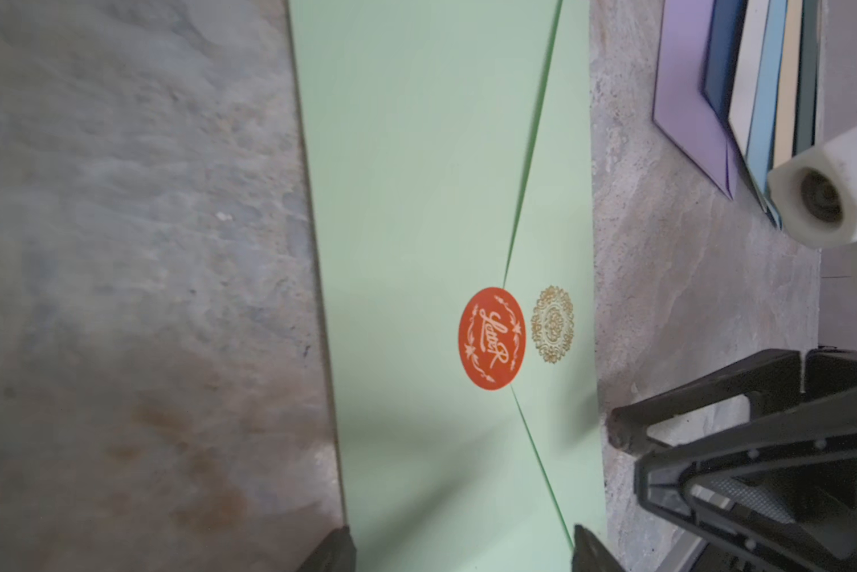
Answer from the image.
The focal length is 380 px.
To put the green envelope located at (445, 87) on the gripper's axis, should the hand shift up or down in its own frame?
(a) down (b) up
b
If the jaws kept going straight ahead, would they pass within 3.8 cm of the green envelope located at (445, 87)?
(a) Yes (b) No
b
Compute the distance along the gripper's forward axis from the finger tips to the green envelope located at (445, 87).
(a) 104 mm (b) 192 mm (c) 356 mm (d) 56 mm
d
